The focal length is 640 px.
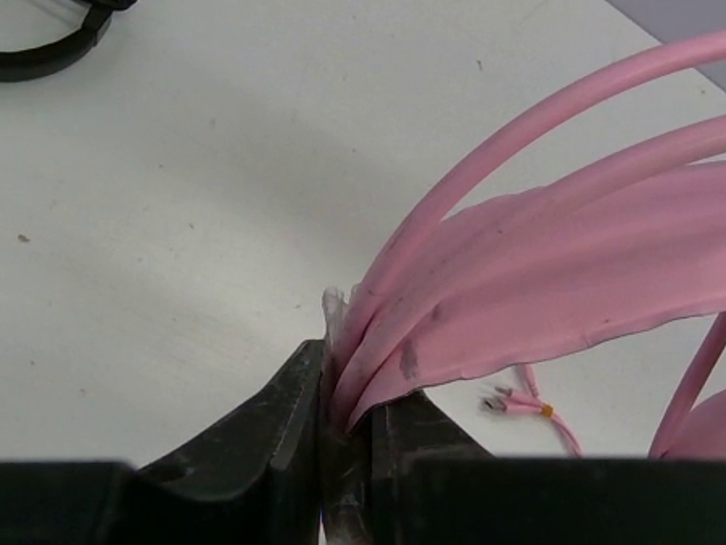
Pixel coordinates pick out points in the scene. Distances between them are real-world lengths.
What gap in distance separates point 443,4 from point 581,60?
6.33 inches

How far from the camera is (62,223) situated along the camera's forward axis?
420 millimetres

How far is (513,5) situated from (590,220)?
23.08 inches

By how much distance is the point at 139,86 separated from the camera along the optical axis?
0.46 meters

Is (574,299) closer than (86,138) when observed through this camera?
Yes

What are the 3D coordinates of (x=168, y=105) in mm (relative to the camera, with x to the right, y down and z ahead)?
(-141, -121, 465)

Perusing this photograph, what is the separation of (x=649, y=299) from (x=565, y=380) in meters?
0.48

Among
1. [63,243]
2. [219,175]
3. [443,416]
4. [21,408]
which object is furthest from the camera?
[219,175]

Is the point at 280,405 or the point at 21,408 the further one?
the point at 21,408

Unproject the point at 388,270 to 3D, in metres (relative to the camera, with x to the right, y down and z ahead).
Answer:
(0.005, 0.000, 0.115)

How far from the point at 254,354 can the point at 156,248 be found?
0.10 m

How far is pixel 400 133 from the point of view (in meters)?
0.54

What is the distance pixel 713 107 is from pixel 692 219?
0.73 meters

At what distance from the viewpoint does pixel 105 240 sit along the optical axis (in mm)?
428

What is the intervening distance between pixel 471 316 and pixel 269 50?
0.45 metres

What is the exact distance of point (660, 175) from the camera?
10.6 cm

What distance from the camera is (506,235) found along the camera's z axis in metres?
0.10

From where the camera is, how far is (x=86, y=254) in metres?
0.42

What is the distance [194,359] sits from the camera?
434mm

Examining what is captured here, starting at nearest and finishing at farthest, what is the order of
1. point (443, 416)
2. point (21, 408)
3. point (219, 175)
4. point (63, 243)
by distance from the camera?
point (443, 416) → point (21, 408) → point (63, 243) → point (219, 175)

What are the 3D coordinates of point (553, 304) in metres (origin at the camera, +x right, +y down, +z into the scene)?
(0.031, 0.005, 0.102)

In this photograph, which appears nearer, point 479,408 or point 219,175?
point 219,175

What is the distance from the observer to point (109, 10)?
43.1cm
